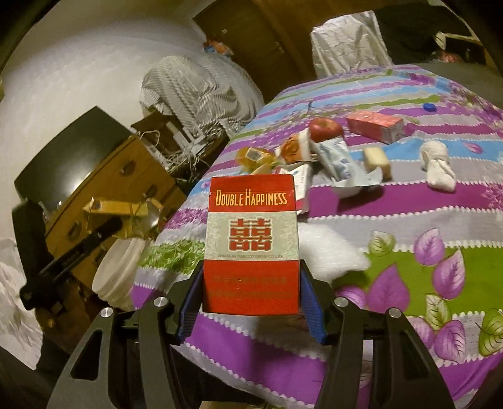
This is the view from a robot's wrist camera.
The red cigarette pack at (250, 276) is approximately 0.053m in width.
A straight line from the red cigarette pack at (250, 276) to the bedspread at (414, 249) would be 0.155m long.
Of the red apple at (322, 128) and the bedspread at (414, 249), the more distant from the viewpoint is the red apple.
